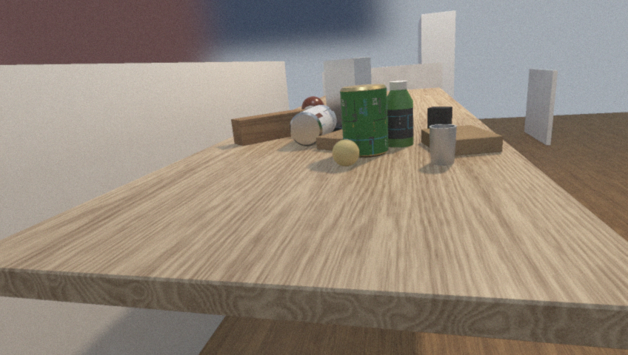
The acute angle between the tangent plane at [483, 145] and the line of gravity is 0°.
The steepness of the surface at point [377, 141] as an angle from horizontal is 90°.
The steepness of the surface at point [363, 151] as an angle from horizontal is 90°.
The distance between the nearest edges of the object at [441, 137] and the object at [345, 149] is 100 millimeters.
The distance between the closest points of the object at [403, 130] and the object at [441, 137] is 102 millimeters.
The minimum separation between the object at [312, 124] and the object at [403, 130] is 116 millimeters.
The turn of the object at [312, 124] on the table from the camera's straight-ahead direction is 18°.
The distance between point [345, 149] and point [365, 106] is 83 millimeters.
